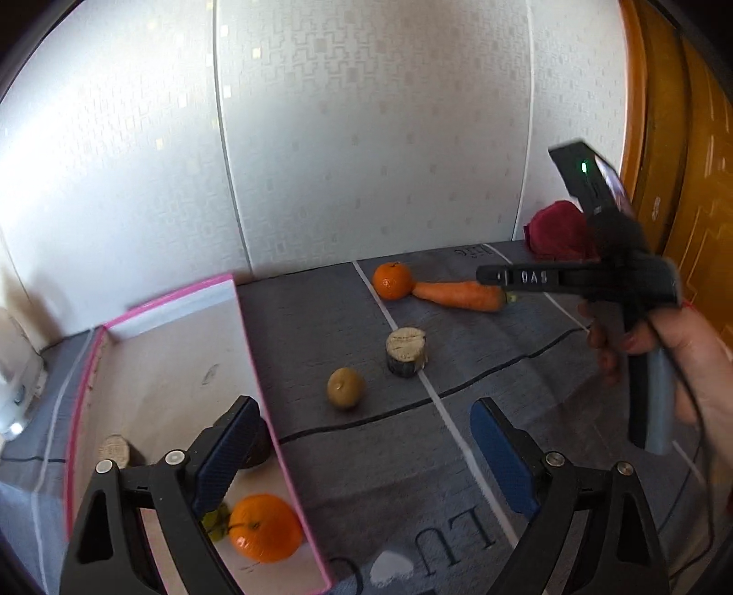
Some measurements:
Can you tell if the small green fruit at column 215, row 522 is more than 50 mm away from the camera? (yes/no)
Yes.

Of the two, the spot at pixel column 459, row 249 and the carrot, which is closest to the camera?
The carrot.

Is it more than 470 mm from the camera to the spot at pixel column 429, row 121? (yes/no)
No.

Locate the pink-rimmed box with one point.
column 206, row 347

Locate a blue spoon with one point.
No blue spoon visible.

